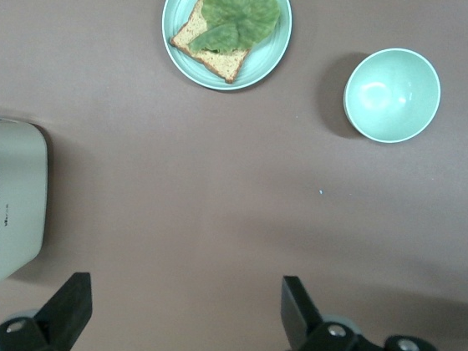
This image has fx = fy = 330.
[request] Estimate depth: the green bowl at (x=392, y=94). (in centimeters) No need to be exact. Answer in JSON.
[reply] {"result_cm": 50}
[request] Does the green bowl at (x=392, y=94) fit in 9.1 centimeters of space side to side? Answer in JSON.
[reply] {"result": false}
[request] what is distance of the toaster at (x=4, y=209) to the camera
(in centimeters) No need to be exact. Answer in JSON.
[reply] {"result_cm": 45}
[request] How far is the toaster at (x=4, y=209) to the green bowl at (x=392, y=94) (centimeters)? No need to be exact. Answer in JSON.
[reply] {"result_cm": 60}
